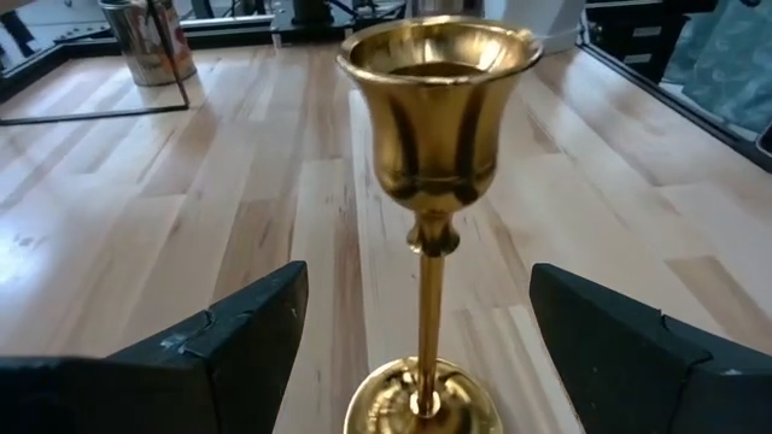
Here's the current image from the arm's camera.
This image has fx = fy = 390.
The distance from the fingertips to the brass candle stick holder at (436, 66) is 6 centimetres.
